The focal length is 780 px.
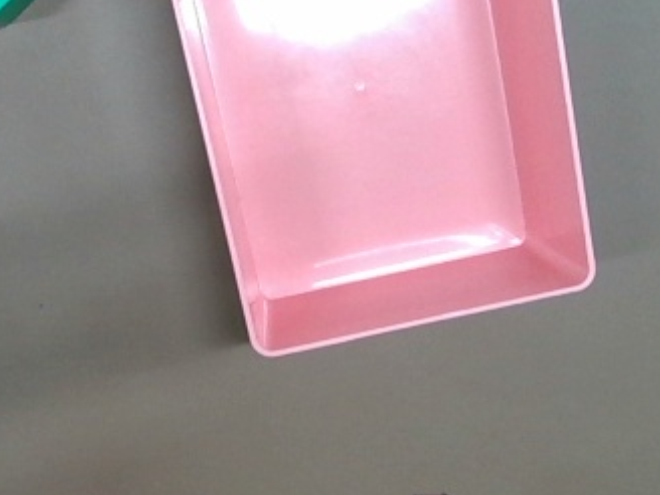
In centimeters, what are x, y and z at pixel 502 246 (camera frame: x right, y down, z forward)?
(13.5, -0.1, 64.2)

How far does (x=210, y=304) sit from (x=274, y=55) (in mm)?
205

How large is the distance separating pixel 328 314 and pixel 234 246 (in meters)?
0.101

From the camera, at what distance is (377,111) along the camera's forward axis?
607mm

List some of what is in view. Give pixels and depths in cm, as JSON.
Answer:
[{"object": "pink bin", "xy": [373, 73], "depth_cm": 60.0}]

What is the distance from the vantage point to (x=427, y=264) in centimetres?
63.8

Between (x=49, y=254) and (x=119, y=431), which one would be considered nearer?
(x=49, y=254)

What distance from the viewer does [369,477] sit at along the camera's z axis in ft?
2.226

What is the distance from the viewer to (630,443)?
69.7 centimetres

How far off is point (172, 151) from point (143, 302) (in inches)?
4.94

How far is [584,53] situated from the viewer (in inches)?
24.26

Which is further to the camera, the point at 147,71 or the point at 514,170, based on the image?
the point at 514,170

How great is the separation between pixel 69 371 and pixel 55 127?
20.1 centimetres

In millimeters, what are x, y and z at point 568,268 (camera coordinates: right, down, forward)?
(166, 14, 574)

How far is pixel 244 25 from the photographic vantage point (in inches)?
22.88

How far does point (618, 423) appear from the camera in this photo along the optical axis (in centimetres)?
69.1

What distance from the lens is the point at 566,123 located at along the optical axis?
0.536 meters

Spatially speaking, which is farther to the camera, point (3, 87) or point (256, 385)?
point (256, 385)
